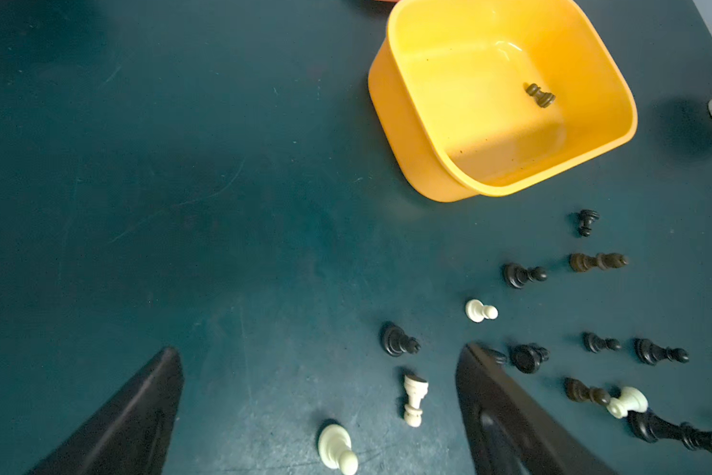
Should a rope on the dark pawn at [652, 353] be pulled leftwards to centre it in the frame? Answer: yes
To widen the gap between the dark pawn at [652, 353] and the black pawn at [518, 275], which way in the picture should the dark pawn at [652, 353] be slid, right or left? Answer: right
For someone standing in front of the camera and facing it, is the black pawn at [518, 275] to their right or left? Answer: left
